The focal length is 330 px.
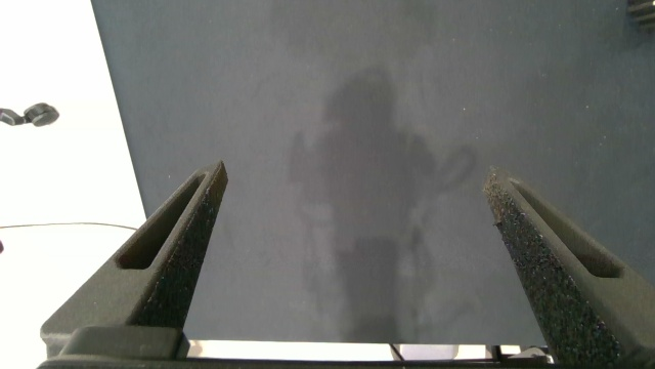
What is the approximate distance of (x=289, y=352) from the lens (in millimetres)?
380

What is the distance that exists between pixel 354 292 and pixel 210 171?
276 millimetres

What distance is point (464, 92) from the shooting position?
285 mm

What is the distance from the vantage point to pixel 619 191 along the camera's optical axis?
295 millimetres

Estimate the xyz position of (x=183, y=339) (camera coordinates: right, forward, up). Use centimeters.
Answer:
(-2.7, 6.2, -2.9)

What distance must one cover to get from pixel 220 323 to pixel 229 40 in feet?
0.99

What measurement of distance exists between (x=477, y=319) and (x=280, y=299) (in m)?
0.21

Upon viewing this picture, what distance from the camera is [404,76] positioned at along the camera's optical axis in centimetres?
28.6

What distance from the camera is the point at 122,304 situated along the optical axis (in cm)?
6.7

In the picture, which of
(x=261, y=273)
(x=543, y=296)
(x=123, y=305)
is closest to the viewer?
(x=123, y=305)

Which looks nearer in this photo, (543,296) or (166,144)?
(543,296)

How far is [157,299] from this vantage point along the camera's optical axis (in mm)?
72

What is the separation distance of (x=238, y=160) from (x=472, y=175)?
0.723ft

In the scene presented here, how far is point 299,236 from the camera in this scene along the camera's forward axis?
34.1 centimetres

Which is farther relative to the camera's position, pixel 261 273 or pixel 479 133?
pixel 261 273

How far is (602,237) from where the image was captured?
308 mm

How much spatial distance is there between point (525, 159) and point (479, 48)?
4.18 inches

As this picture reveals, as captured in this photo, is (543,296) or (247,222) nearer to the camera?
(543,296)

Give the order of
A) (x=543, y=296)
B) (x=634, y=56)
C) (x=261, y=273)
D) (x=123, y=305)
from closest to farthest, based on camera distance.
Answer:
(x=123, y=305), (x=543, y=296), (x=634, y=56), (x=261, y=273)

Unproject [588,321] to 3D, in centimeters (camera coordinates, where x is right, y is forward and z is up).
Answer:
(5.6, 7.1, -2.9)

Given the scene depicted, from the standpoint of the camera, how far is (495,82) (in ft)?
0.92

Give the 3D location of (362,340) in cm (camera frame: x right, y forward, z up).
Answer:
(4.0, 36.9, -17.5)

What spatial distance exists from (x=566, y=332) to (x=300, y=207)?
0.875 ft
